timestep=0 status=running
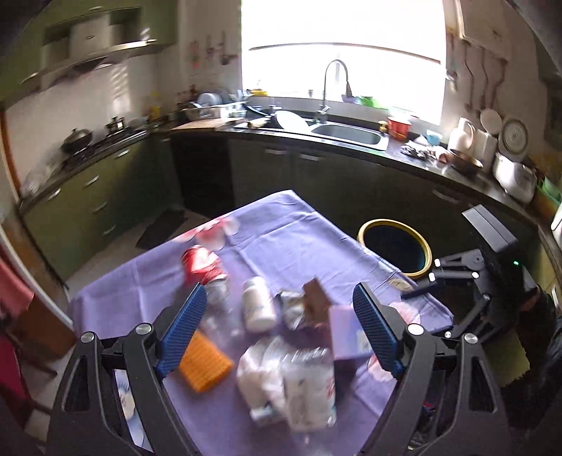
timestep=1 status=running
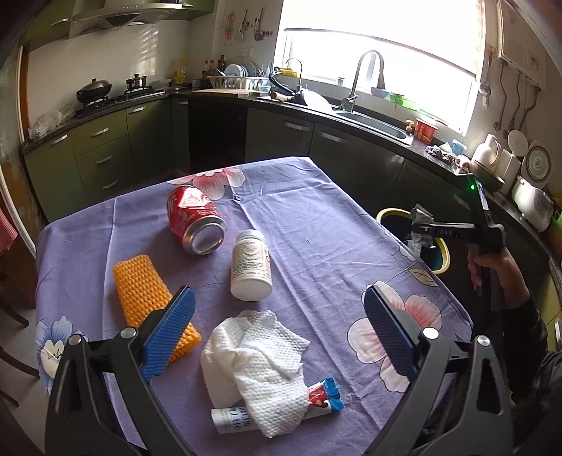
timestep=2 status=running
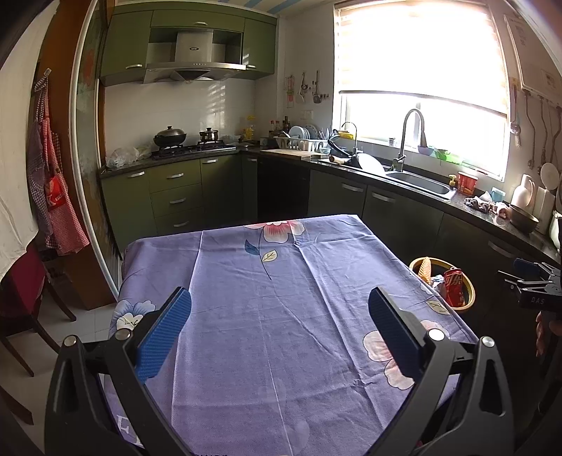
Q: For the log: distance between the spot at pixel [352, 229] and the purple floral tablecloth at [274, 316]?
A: Close to 0.368m.
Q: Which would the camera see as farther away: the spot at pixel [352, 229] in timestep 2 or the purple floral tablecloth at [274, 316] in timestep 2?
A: Looks like the spot at pixel [352, 229] in timestep 2.
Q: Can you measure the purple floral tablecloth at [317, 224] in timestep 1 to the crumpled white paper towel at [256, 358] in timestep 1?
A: Around 0.256m.
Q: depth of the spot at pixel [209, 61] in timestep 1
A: Looks like 1.433m.
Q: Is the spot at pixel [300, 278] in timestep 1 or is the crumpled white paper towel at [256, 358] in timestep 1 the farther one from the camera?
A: The spot at pixel [300, 278] in timestep 1, it's more distant.
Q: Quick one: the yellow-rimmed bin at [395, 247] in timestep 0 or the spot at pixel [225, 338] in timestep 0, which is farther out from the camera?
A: The yellow-rimmed bin at [395, 247] in timestep 0.
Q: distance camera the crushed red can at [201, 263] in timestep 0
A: It's about 0.365m away.
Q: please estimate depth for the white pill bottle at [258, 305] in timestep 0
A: It's 0.314m away.
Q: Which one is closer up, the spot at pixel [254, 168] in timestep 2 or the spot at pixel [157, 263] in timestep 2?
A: Going with the spot at pixel [157, 263] in timestep 2.
